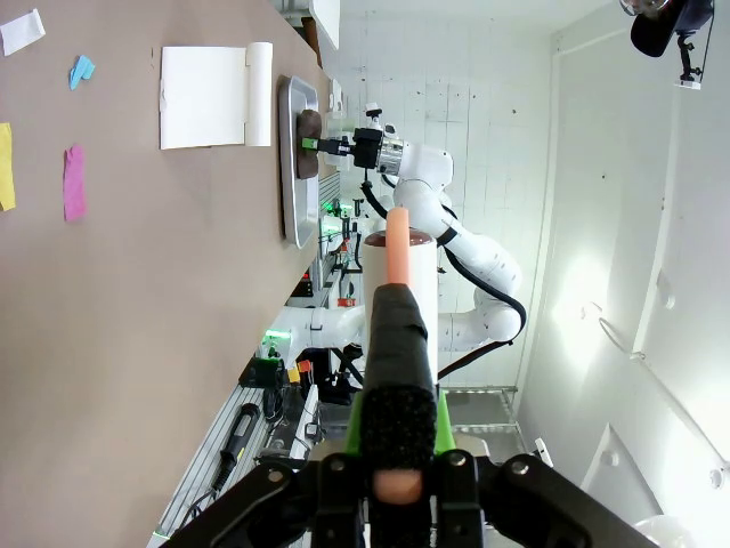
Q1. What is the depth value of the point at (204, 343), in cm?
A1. 46.8

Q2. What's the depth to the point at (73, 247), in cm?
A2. 23.8

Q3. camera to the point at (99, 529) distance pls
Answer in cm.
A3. 23.5

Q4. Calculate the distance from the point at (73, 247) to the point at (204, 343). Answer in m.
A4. 0.250

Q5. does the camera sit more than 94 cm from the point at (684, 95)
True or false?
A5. True

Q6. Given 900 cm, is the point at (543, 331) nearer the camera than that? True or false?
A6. True

